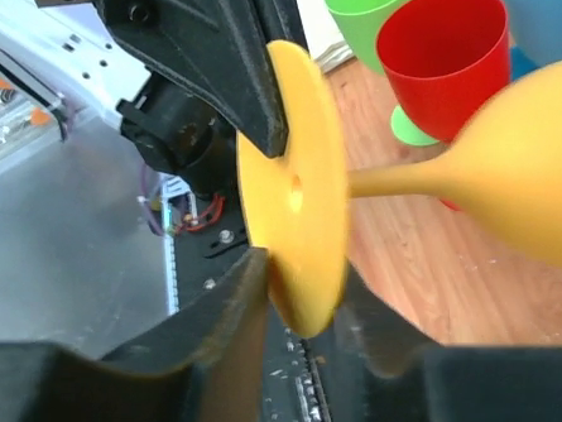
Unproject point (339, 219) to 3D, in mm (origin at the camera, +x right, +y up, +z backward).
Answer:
(12, -2, -100)

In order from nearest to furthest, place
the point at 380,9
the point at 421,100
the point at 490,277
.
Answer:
the point at 421,100
the point at 380,9
the point at 490,277

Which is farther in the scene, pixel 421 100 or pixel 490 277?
pixel 490 277

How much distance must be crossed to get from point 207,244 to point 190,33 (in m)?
0.39

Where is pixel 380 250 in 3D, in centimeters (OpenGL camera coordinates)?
(8.8, -3.5, -42.9)

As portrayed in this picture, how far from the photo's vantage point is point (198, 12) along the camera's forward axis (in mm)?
135

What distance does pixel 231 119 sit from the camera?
0.463 feet

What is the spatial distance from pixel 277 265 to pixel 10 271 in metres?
0.64

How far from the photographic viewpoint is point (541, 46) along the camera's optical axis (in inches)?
12.31

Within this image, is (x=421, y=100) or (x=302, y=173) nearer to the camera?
(x=302, y=173)

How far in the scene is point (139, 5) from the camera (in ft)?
0.52

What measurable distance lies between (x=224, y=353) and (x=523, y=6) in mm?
302

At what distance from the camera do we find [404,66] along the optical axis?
1.114ft

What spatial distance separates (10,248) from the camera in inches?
27.38

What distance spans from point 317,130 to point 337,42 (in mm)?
490

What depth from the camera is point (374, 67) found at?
0.39m

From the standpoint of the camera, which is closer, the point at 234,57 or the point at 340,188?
the point at 340,188

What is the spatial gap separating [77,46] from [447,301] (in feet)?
1.24

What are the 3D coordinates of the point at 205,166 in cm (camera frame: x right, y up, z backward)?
(-7.6, 4.6, -50.8)

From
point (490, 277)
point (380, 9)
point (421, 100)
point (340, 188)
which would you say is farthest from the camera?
point (490, 277)

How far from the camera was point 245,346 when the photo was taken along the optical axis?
0.11 metres

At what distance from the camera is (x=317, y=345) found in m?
0.42

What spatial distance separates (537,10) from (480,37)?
0.04 meters
